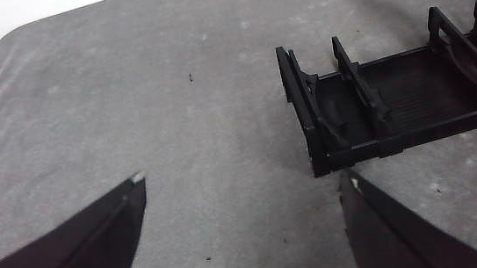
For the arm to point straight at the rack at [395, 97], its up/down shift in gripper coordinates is 9.2 centimetres down.
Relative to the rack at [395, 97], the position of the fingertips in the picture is lower.
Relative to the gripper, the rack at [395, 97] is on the right.
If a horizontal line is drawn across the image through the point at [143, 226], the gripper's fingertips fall above it.
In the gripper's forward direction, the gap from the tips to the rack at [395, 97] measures 30.2 centimetres.
